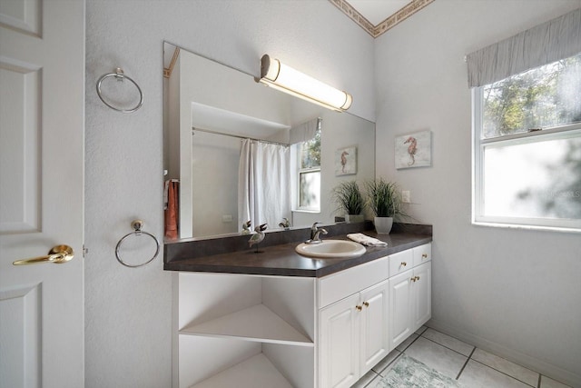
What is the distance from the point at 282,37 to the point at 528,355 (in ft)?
8.83

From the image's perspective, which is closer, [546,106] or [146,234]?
[146,234]

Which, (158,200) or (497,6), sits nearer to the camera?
(158,200)

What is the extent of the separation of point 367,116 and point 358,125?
0.61 feet

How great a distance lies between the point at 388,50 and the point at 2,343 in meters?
3.02

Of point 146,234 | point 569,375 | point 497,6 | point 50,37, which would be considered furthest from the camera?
point 497,6

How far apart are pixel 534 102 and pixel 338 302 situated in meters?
1.83

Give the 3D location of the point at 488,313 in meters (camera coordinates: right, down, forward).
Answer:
(1.44, 0.86, 1.56)

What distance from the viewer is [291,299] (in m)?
1.13

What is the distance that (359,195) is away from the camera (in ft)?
6.75

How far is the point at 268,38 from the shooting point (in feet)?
4.71

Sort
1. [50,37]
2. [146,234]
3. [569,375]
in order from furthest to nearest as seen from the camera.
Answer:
[569,375] > [146,234] > [50,37]

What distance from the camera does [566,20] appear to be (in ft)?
4.05

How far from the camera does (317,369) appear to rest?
995 millimetres

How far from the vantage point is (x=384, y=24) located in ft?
6.96

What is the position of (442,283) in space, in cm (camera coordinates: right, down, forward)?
(126, 74, 178)

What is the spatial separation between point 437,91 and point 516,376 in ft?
6.74

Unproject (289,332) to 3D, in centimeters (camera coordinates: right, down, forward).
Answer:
(-1, 69, 108)

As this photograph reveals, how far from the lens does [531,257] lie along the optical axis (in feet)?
4.58

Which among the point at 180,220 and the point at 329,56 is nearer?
the point at 180,220

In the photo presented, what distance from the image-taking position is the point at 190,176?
45.4 inches

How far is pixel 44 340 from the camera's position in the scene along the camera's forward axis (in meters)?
0.72

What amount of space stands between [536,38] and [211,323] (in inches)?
101
